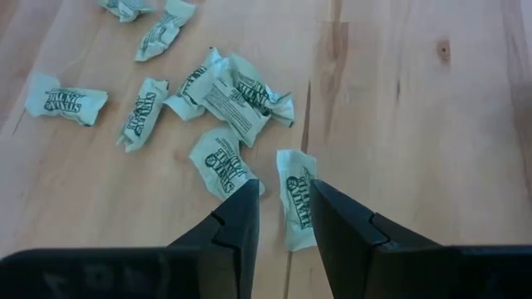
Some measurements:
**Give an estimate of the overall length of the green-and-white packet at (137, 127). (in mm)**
Roughly 52 millimeters.

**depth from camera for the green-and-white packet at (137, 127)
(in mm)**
Roughly 172 millimeters.

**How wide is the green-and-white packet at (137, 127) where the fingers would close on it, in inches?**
Roughly 0.7 inches.

